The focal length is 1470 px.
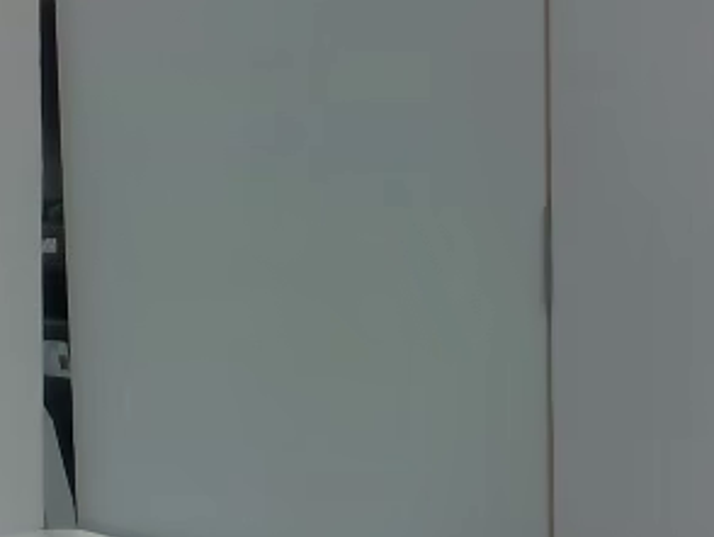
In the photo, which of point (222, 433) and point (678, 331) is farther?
point (222, 433)

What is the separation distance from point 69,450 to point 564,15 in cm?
50.2

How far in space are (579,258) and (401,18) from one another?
0.530 feet

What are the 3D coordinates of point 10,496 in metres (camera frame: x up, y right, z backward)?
(-0.155, -0.234, -0.977)

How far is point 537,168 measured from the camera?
69.5 centimetres

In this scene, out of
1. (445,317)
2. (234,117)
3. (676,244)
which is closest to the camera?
(676,244)

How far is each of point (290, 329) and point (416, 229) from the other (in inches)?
4.52

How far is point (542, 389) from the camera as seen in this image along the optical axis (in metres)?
0.700

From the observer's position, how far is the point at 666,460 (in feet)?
2.138

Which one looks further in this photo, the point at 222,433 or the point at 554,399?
the point at 222,433

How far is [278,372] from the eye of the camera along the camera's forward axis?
84.0 centimetres

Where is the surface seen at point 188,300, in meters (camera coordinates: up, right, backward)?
(-0.019, -0.103, -0.896)

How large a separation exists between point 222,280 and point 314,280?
81mm

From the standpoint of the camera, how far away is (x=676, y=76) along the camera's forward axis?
63.7 centimetres

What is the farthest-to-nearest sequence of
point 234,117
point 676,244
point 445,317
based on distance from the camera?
1. point 234,117
2. point 445,317
3. point 676,244

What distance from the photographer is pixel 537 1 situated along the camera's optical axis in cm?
68.9

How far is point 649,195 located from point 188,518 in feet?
1.307

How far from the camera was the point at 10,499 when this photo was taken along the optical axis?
0.978 metres

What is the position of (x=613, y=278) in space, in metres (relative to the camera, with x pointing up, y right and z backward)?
(-0.005, 0.114, -0.667)

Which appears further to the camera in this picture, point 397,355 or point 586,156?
point 397,355

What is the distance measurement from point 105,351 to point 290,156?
0.745 feet

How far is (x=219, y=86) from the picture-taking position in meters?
0.859

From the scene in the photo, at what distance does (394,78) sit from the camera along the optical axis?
2.489 ft
